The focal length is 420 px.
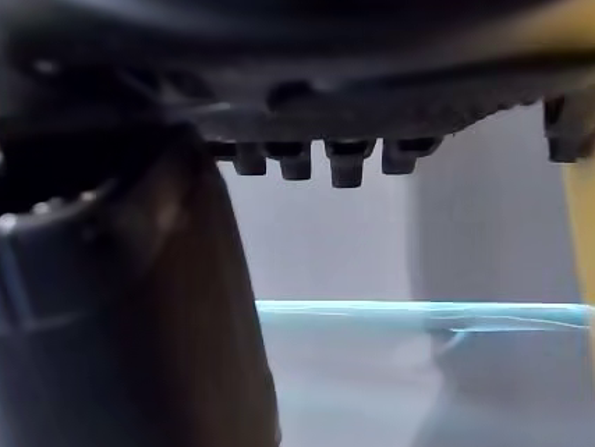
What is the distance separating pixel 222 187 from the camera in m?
0.07

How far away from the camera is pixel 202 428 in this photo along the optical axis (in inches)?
2.89

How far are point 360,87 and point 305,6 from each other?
0.045 ft

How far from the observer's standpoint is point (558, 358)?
0.15 m

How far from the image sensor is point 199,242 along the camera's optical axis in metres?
0.07

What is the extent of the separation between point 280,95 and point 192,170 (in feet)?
0.06

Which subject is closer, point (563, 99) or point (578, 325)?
point (563, 99)

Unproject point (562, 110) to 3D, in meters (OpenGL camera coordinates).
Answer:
(0.066, 0.028, -0.107)

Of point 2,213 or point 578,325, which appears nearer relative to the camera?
point 2,213

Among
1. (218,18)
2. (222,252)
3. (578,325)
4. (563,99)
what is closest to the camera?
(218,18)

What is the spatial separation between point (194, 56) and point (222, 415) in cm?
6.1

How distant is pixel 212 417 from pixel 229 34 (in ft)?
0.21

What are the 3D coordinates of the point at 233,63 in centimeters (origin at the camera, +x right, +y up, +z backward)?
(-0.9, 2.2, -5.6)

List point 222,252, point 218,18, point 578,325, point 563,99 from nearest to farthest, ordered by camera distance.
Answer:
1. point 218,18
2. point 222,252
3. point 563,99
4. point 578,325

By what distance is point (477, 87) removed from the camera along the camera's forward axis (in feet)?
0.21

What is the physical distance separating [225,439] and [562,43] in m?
0.09

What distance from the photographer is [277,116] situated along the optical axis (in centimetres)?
6.5

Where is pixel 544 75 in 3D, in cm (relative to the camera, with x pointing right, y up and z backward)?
(3.7, 2.2, -6.4)

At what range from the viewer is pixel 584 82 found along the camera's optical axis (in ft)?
0.22

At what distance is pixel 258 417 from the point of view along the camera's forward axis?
8.7 cm

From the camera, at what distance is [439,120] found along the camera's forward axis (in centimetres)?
7.4

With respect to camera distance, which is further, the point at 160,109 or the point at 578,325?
the point at 578,325

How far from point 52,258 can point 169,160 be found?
21 mm
